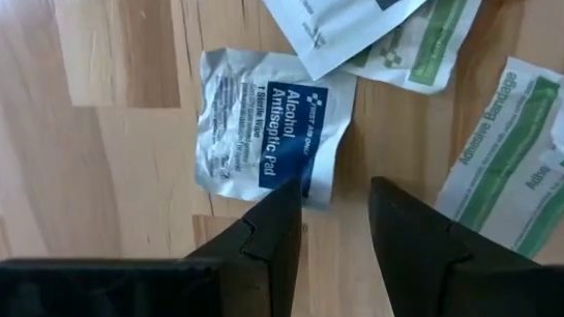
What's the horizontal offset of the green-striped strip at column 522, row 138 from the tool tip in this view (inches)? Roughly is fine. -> 2 right
